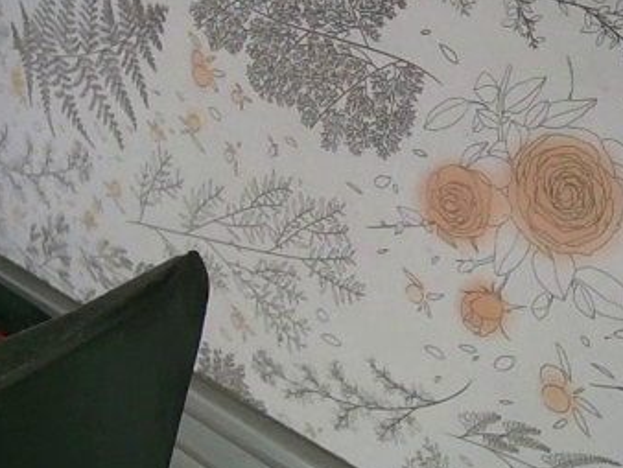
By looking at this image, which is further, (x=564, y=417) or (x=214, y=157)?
(x=214, y=157)

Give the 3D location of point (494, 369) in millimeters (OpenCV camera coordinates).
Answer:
(65, 48, 255)

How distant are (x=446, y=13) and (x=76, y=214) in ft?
0.967

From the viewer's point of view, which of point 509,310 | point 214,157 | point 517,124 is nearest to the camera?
point 517,124

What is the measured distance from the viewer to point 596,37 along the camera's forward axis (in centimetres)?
19.2

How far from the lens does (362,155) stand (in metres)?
0.271

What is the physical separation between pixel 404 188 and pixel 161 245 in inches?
6.82

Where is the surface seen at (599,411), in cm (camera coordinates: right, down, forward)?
(9.3, 5.8, 22.8)

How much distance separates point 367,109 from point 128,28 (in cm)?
15.3

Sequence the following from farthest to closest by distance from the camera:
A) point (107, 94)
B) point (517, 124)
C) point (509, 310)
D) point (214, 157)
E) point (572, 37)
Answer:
point (107, 94)
point (214, 157)
point (509, 310)
point (517, 124)
point (572, 37)

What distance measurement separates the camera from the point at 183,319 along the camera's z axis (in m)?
0.143

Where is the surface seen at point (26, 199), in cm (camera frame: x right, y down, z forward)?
(-18.0, -2.3, 49.5)

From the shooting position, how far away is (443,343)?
0.269m

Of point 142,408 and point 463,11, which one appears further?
point 463,11

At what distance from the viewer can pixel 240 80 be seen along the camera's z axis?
30.9 cm

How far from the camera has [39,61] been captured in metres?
0.430

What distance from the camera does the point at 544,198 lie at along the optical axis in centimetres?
22.0

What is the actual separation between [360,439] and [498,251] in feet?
0.405

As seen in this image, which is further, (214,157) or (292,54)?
(214,157)

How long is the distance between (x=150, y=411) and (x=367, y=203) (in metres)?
0.162

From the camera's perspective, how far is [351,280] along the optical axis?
0.970 ft

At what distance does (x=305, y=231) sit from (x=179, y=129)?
88 millimetres

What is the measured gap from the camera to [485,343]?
255mm
